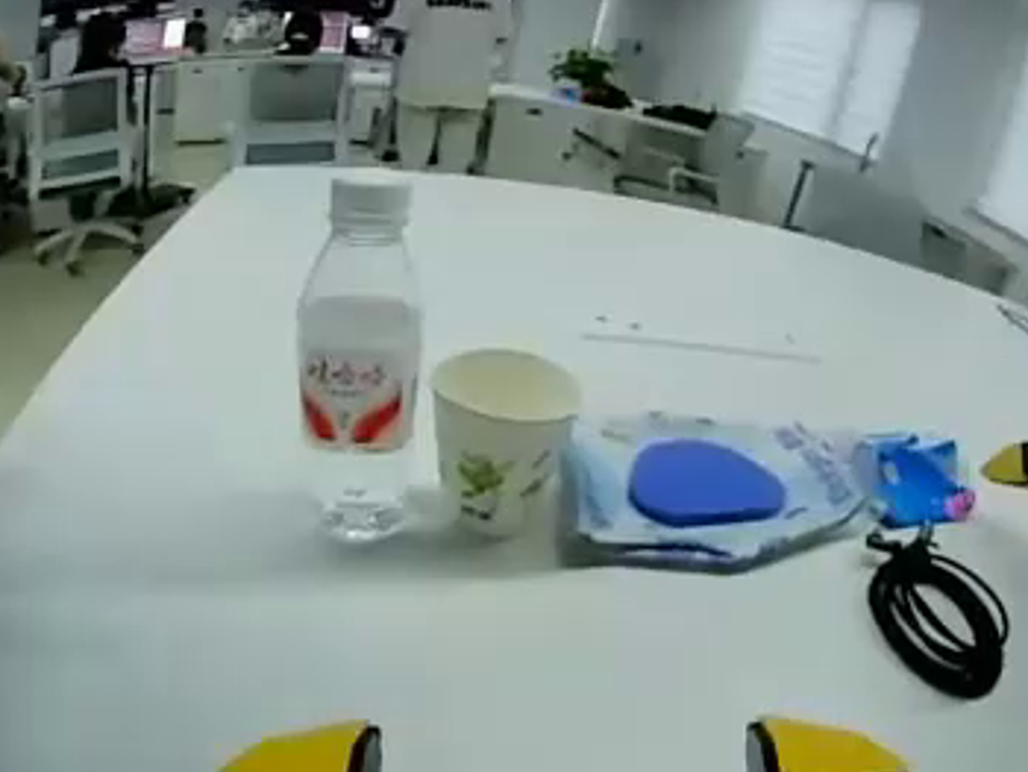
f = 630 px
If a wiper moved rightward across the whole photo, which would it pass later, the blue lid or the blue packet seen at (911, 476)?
The blue packet.
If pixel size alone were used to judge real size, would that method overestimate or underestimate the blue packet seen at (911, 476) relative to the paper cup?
Underestimate.
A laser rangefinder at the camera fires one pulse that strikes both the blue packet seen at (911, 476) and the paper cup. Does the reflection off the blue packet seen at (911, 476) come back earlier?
No.
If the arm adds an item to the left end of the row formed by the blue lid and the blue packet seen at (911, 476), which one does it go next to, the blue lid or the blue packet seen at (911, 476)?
The blue lid.
